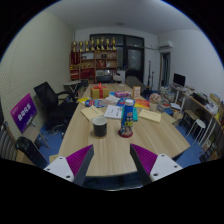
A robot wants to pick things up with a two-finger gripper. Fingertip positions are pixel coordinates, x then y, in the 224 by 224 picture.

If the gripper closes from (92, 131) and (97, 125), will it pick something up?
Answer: Yes

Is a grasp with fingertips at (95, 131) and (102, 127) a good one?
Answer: No

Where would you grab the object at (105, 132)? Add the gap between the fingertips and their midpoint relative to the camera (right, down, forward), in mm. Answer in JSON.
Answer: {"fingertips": [[92, 129], [108, 127]], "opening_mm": 87, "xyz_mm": [-64, 91, 467]}

